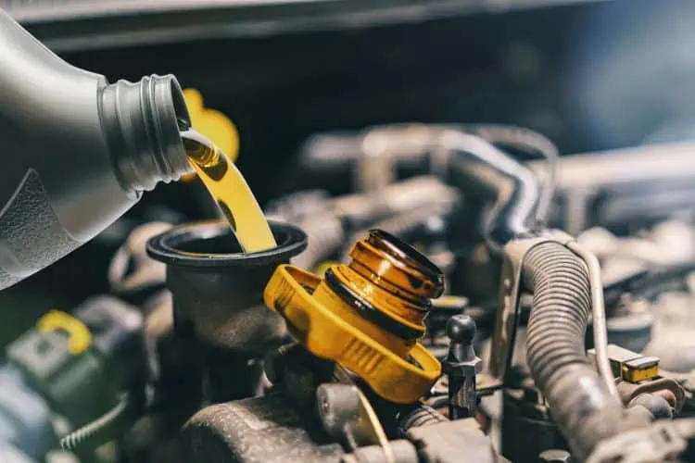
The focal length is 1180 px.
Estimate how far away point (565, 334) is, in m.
0.390
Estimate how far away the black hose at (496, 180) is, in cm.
60.7
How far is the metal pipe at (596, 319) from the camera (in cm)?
42.6
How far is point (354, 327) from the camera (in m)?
0.404
